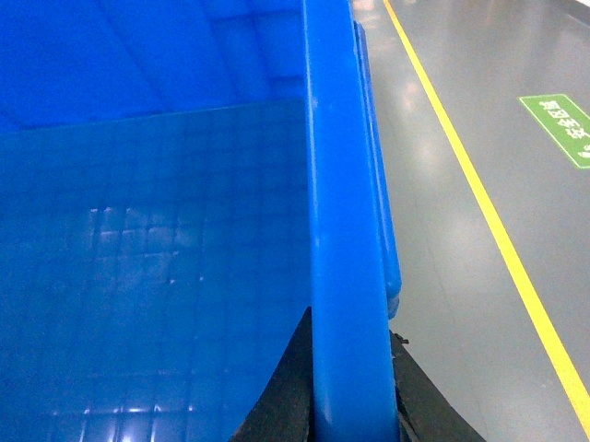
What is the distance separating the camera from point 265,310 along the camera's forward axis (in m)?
0.238

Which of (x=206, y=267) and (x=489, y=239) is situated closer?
(x=206, y=267)

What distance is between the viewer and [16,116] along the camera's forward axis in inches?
12.08

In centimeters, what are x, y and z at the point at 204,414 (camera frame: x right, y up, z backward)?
(-5.8, -11.1, -21.8)

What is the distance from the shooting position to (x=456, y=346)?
116.6 centimetres

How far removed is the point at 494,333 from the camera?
3.894ft

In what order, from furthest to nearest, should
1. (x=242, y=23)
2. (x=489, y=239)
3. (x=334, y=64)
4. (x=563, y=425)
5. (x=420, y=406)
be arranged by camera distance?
1. (x=489, y=239)
2. (x=563, y=425)
3. (x=242, y=23)
4. (x=334, y=64)
5. (x=420, y=406)

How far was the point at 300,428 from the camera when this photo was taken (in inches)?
2.43

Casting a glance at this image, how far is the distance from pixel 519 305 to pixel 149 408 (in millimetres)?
1327

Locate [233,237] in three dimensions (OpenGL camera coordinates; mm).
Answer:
(-48, -6, -262)

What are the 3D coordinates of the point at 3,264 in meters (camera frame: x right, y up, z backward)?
(-0.222, -0.027, -0.272)

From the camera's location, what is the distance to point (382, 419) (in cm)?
6.6

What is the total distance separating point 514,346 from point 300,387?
133.2 centimetres

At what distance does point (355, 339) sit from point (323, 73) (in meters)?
0.071

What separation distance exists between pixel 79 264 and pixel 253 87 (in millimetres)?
187

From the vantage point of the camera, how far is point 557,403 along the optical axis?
1071mm

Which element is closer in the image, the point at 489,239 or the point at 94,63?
the point at 94,63

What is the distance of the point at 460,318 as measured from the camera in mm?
1227

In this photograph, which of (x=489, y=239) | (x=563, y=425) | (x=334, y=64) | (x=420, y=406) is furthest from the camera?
(x=489, y=239)

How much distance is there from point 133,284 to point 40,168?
0.461 feet

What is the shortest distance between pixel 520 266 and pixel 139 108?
1439mm

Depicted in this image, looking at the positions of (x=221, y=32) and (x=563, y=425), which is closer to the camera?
(x=221, y=32)

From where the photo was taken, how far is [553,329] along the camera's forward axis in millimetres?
1197
